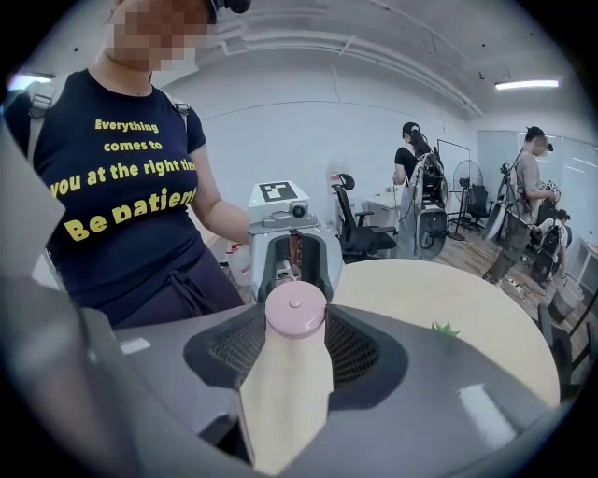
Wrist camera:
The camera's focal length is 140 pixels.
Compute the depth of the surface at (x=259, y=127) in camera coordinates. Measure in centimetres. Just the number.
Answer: 148.4
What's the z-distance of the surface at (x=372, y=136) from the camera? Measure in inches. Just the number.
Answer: 64.0
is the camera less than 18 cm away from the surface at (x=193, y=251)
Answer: no
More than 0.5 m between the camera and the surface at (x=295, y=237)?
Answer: no
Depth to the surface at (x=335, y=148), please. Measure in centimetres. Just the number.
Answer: 165.5
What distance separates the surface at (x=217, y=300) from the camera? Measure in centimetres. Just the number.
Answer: 23.1
